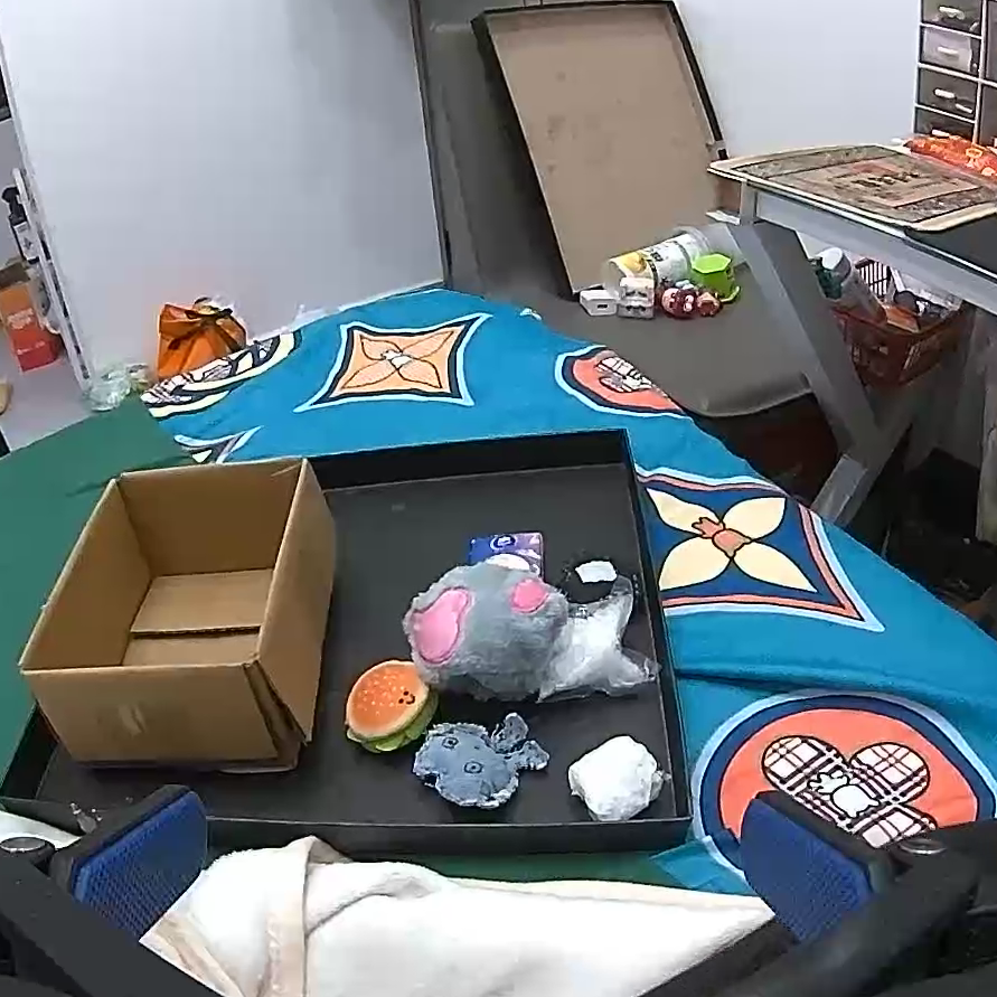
Which way would you flick the burger plush, right or left from the camera's view, to shrink its gap to the white wad?
right

If a card slides sideways across the lens and the white wad is still visible after the burger plush is hidden, which side did the card come from, left or right?
left

